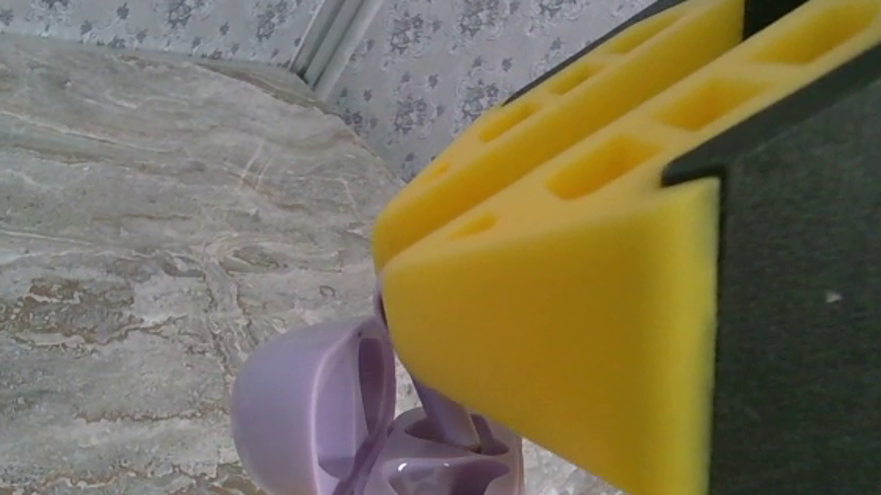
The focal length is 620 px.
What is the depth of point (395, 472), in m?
0.073
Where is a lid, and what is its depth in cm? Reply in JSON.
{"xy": [312, 395], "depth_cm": 6.8}
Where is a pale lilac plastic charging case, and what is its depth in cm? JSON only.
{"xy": [452, 486], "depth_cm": 7.5}
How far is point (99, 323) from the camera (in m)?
0.309
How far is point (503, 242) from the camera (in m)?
0.054
